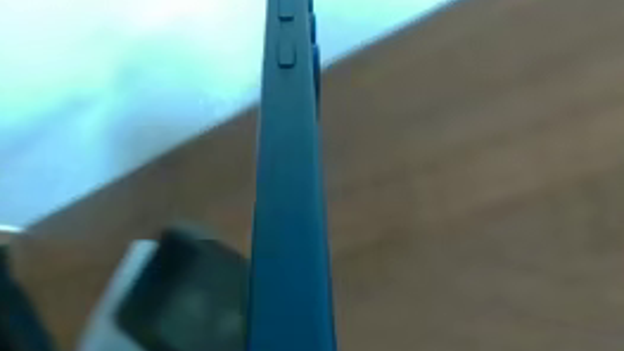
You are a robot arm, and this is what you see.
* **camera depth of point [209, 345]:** 26.1 cm
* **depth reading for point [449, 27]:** 53.6 cm
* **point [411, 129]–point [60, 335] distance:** 53.3 cm
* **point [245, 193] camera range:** 67.4 cm
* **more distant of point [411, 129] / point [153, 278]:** point [411, 129]
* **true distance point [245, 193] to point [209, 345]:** 41.5 cm
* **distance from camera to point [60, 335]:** 88.1 cm
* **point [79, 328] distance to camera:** 85.0 cm
